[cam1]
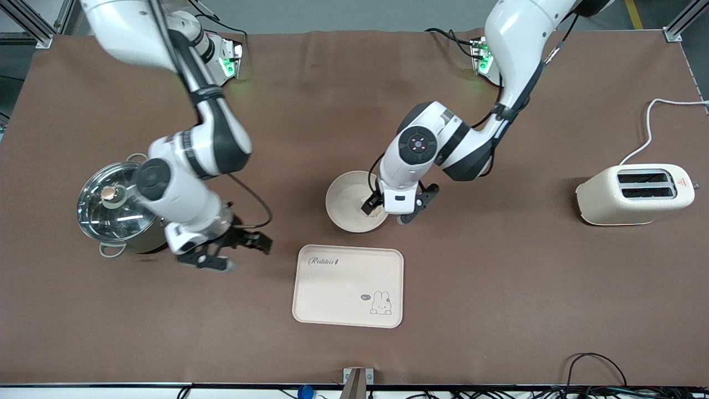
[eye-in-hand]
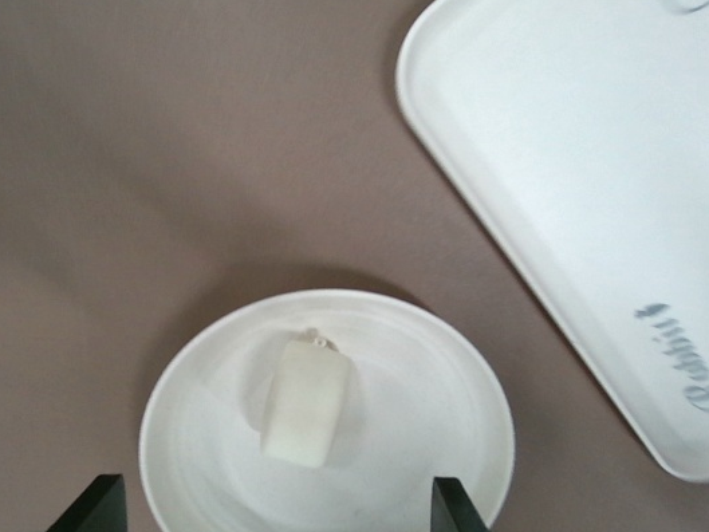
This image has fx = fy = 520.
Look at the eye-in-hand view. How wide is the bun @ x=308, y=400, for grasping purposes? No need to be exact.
4 cm.
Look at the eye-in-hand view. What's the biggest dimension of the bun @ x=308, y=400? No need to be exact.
6 cm.
